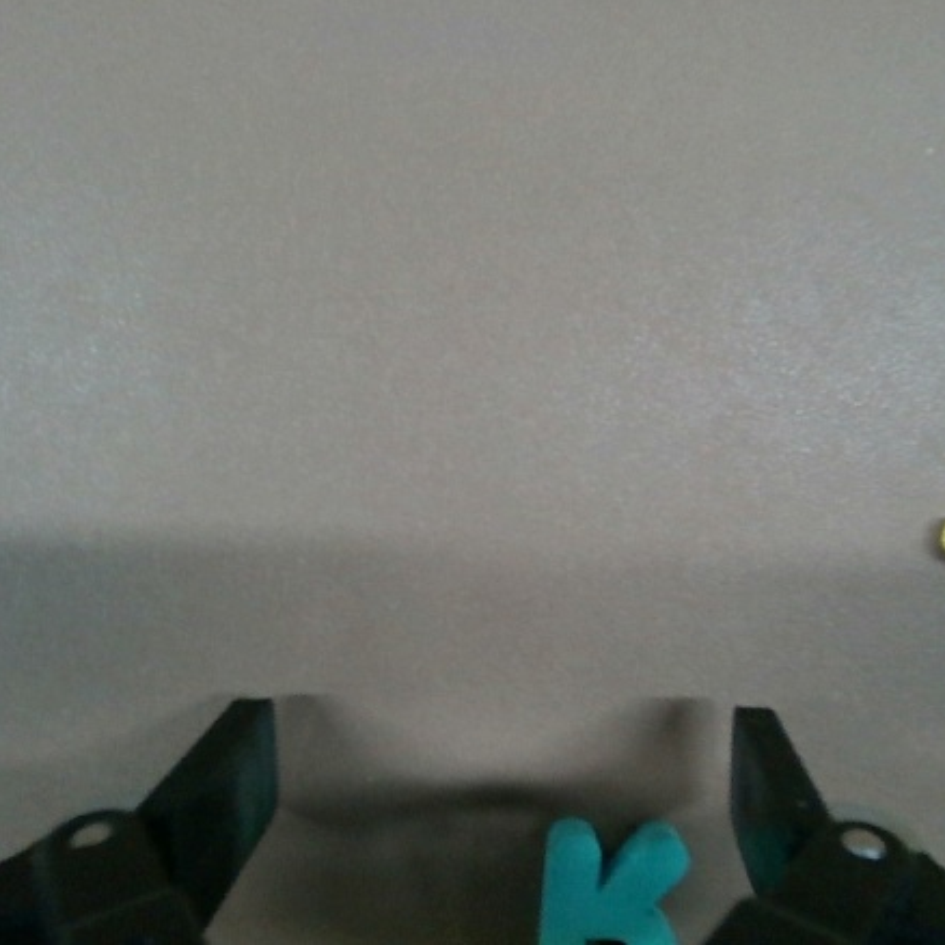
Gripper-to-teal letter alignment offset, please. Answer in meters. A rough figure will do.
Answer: right by 0.02 m; down by 0.02 m
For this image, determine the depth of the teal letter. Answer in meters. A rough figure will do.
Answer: ~0.15 m
